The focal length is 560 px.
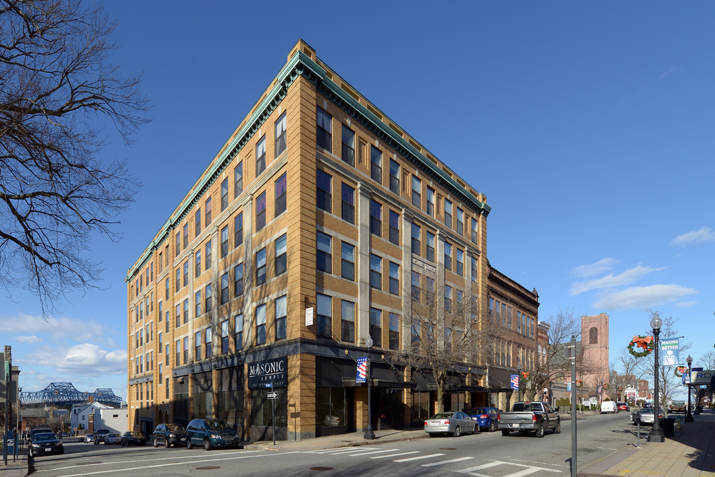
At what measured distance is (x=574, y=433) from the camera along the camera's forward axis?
12875mm

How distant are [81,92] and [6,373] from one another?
19.4 meters

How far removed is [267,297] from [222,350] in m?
9.65

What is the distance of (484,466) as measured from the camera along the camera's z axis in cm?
1714

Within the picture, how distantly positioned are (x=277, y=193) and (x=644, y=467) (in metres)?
23.6

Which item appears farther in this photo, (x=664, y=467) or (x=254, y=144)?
(x=254, y=144)

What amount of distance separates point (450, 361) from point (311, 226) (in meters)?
12.2

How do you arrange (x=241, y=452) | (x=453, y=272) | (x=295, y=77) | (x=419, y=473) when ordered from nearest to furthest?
1. (x=419, y=473)
2. (x=241, y=452)
3. (x=295, y=77)
4. (x=453, y=272)

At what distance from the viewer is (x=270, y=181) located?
3462 cm

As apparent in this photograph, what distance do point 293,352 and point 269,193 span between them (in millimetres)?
10410

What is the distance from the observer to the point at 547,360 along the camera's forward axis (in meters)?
51.7

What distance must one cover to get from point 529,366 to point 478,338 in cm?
2759

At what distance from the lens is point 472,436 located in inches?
1156

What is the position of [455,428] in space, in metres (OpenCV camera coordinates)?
(5.21, 10.09, 29.62)

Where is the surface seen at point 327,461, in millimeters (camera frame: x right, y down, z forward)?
(-972, 7270, 18172)

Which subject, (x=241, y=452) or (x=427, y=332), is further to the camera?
(x=427, y=332)

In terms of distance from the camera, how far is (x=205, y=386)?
43.7 metres

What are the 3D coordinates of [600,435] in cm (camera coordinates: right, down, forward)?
(1343, 1092, 3086)

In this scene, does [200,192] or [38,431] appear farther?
[200,192]

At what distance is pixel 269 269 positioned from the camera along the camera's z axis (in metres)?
33.7

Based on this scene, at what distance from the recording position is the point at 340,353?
31688 mm

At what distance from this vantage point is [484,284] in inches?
2083

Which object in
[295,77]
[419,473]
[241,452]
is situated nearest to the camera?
[419,473]
